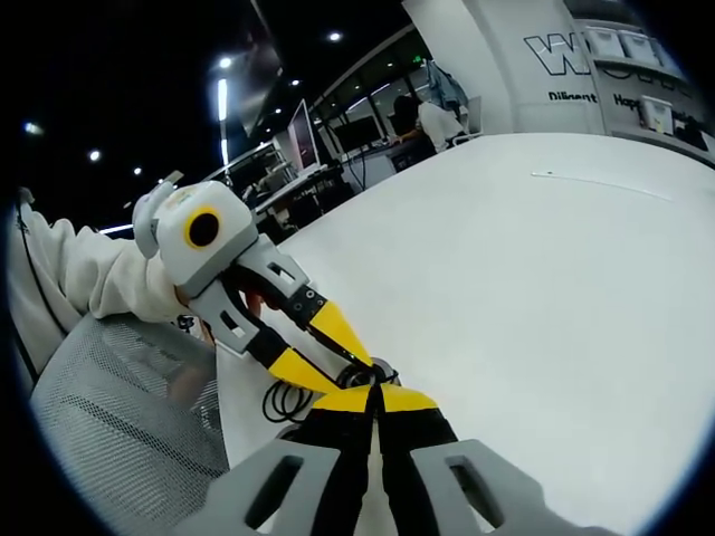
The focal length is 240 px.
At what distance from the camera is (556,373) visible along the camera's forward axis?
0.098 meters

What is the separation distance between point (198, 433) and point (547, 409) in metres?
0.301

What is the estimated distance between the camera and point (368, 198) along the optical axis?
58.4cm

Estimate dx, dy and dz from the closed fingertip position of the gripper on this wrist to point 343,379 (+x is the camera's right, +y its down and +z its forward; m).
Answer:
(-0.019, 0.006, 0.018)

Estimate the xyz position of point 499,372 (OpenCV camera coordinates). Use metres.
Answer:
(0.081, 0.060, 0.120)

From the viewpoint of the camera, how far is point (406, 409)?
81 millimetres

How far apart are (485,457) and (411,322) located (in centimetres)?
14.5

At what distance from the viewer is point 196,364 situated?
9.45 inches

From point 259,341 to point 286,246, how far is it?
0.429 metres

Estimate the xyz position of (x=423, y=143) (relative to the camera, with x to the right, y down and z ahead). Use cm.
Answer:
(53.2, -122.7, 192.8)

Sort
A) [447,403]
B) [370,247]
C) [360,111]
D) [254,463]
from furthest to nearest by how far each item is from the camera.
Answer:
1. [360,111]
2. [370,247]
3. [447,403]
4. [254,463]

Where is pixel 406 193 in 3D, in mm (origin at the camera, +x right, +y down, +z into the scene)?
(85, -177, 492)

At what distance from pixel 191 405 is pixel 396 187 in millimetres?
605

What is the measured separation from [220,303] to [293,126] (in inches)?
34.36

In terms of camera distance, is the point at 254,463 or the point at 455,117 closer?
the point at 254,463

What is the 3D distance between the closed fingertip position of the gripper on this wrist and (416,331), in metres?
0.066

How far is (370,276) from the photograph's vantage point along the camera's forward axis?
0.273 meters

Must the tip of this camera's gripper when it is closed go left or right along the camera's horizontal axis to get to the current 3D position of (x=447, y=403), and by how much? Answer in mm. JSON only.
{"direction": "right", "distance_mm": 44}

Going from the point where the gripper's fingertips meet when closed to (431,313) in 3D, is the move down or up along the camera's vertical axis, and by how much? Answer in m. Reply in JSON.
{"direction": "up", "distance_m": 0.030}

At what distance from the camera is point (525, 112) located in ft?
2.535

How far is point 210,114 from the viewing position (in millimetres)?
2537

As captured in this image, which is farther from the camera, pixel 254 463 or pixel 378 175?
pixel 378 175

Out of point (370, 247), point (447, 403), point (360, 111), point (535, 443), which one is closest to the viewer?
point (535, 443)

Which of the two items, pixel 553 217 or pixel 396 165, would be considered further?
pixel 396 165

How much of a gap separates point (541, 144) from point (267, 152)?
15.946 ft

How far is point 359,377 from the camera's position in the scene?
0.459ft

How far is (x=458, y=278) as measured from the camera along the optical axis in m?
0.207
